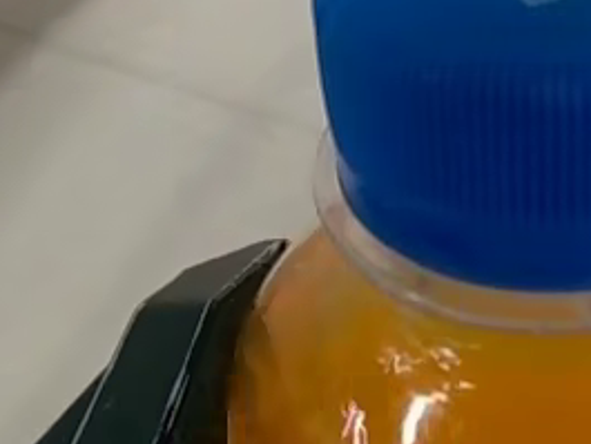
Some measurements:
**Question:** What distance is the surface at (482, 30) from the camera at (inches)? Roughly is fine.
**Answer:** 2

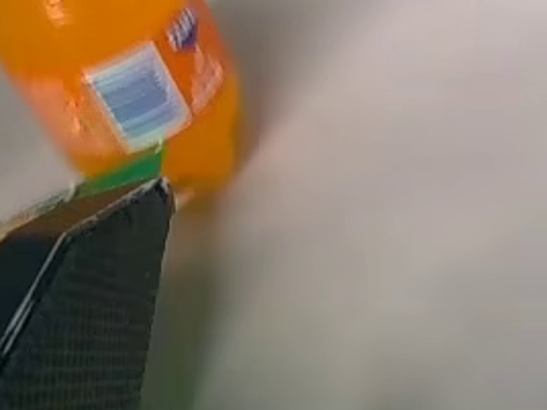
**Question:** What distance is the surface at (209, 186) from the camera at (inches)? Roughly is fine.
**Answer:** 10

